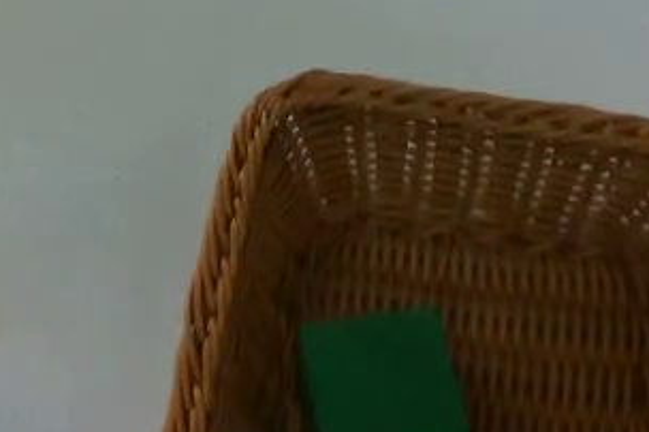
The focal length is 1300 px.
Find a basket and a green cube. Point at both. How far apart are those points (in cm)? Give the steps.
Basket: pixel (592, 251), depth: about 51.6 cm
Green cube: pixel (383, 394), depth: about 43.8 cm
Offset in the image plane: about 10.3 cm
Depth offset = 51.6 - 43.8 = 7.8 cm
Straight-line distance = sqrt(offset in the image plane^2 + depth offset^2) = sqrt(10.3^2 + 7.8^2) = 12.9 cm
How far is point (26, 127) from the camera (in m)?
0.577
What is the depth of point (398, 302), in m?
0.513
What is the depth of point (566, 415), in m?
0.487
